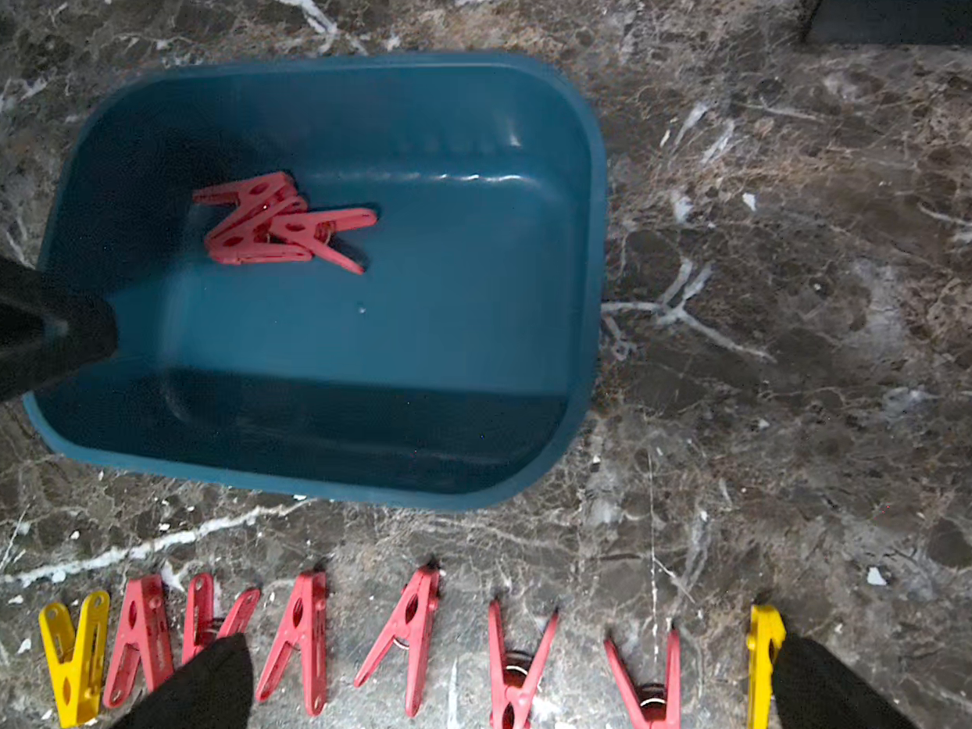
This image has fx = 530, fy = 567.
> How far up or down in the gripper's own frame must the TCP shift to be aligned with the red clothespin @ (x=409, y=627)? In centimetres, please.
down by 11.1 cm
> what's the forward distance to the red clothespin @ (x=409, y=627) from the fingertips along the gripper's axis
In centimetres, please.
9.3 cm
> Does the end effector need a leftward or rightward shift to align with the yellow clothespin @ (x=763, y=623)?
right
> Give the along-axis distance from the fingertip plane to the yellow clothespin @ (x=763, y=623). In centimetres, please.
7.8 cm
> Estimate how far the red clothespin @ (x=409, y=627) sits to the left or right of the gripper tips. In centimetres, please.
left by 4.4 cm
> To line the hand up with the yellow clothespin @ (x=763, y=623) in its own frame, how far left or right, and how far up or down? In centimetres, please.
right by 9.8 cm, down by 8.9 cm
